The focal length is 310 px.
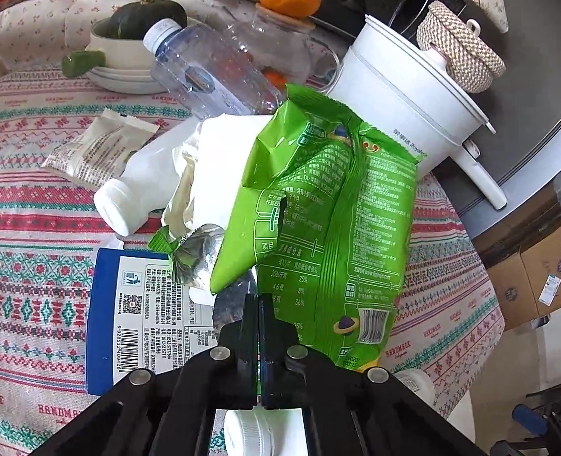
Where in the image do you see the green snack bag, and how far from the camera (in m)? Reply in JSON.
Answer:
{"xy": [330, 213], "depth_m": 0.130}

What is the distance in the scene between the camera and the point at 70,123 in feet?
0.61

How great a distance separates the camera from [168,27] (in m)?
0.14

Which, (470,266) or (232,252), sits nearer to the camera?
(232,252)

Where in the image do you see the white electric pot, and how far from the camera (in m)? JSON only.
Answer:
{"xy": [405, 104], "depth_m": 0.259}

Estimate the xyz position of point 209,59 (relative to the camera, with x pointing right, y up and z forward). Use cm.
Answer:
(-4.8, 12.1, 15.2)

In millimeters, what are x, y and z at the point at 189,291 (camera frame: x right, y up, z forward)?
(-52, -37, 140)

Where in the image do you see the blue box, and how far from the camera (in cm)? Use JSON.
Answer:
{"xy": [120, 313], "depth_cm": 11.9}

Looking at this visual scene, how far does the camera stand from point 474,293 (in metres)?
0.34

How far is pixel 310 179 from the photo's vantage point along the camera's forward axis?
126 millimetres

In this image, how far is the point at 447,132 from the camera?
0.27 meters

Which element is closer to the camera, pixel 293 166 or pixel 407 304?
pixel 293 166

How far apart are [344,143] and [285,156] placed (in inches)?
1.57

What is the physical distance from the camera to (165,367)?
0.378ft

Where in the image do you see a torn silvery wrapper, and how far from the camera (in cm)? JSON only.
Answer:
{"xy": [191, 255], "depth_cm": 13.7}

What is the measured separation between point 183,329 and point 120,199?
0.293ft

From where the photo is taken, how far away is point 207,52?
5.92 inches

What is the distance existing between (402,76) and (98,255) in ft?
1.11

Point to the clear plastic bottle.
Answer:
(208,74)

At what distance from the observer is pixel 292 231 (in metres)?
0.12

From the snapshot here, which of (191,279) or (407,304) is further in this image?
(407,304)

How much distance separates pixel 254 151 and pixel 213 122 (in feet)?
0.17
